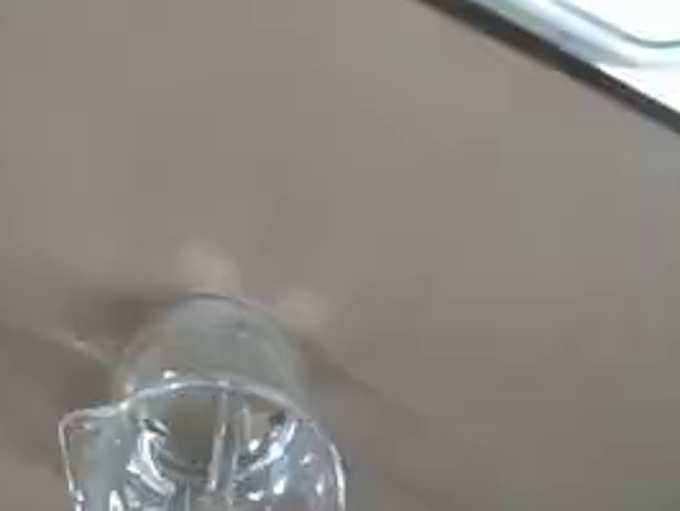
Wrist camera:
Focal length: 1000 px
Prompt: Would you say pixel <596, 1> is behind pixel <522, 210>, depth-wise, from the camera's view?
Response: no

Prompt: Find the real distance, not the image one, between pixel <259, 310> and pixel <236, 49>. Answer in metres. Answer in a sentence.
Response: A string stretched from pixel <259, 310> to pixel <236, 49> would measure 0.072 metres.

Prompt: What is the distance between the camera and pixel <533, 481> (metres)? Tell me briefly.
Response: Looking through the camera, pixel <533, 481> is about 0.300 metres away.

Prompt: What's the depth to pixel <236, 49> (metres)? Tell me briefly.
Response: Looking through the camera, pixel <236, 49> is about 0.261 metres away.

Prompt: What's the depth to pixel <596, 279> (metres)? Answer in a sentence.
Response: From where the picture was taken, pixel <596, 279> is about 0.288 metres away.

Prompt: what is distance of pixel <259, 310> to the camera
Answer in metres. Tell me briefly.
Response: The depth at pixel <259, 310> is 0.278 metres.

